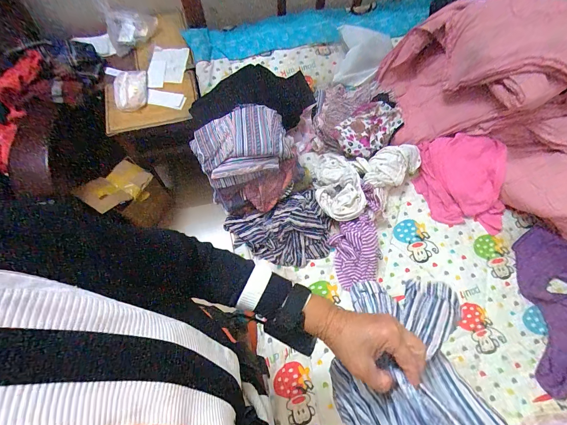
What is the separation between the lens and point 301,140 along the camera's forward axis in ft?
3.25

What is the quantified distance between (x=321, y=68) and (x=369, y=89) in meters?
0.20

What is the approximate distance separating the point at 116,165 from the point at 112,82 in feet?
0.93

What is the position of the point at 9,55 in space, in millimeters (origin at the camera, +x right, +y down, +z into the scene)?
(-759, -435, 776)

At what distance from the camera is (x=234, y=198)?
83.0 centimetres

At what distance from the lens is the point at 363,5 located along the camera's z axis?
1129 mm

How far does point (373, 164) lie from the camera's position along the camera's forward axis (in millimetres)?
927

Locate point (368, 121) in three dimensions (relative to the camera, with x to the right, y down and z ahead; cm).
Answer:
(29.4, -31.7, 97.5)

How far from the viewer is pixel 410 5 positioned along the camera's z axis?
1.21 meters

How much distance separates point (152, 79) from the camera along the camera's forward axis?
0.94m

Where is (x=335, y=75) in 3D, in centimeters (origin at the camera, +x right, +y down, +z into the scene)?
(19.7, -52.4, 107.2)

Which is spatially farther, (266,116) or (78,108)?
(78,108)

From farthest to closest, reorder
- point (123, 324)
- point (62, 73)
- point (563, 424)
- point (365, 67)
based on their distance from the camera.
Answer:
point (365, 67) > point (62, 73) > point (563, 424) > point (123, 324)

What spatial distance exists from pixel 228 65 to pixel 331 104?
393mm

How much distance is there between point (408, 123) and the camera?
3.373ft

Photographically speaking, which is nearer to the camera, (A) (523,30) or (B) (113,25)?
(A) (523,30)

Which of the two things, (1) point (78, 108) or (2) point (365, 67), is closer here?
(1) point (78, 108)

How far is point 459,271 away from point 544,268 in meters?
0.25

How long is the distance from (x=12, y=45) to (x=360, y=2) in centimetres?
121.9

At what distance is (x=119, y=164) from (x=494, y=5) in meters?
1.27

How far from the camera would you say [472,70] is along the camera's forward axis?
0.82 metres

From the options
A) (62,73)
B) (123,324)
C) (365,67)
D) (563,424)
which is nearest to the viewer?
(123,324)

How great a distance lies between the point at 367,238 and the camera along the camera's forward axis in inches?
33.23
